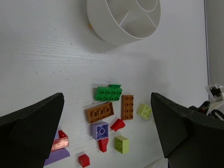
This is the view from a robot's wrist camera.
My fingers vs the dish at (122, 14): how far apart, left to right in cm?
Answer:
It comes to 2.6cm to the right.
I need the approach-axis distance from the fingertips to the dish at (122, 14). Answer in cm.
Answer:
19.0cm or so.
